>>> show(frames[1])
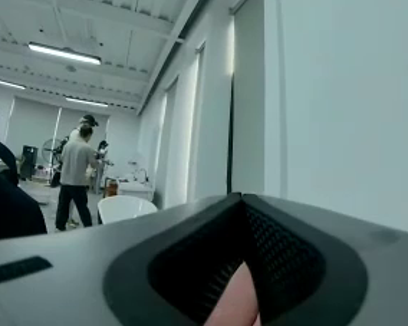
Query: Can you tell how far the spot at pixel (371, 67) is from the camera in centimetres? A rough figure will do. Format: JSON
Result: {"estimate_cm": 40}
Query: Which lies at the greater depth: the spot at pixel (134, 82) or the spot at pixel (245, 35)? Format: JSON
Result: {"estimate": "spot at pixel (134, 82)"}
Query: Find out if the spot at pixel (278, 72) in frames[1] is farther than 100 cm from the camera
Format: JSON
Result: {"estimate": false}
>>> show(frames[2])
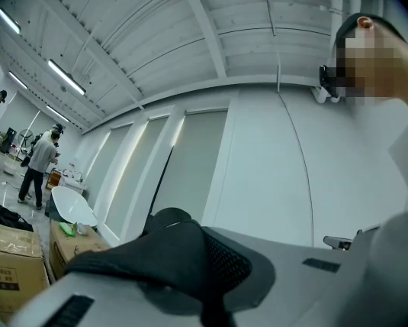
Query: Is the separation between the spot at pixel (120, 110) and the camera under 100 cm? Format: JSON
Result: {"estimate": false}
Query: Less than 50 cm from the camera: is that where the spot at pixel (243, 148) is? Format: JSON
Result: {"estimate": false}
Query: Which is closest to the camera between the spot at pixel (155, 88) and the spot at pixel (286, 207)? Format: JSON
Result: {"estimate": "spot at pixel (286, 207)"}
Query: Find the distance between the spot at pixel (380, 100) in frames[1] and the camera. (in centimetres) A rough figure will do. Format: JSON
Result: {"estimate_cm": 39}
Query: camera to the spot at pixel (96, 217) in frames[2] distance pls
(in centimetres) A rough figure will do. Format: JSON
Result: {"estimate_cm": 130}
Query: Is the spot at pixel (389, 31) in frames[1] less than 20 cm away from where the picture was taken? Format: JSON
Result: {"estimate": false}
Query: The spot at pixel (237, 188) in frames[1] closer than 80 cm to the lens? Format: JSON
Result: {"estimate": false}
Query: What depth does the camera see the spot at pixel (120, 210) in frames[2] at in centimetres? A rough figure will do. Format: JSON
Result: {"estimate_cm": 138}
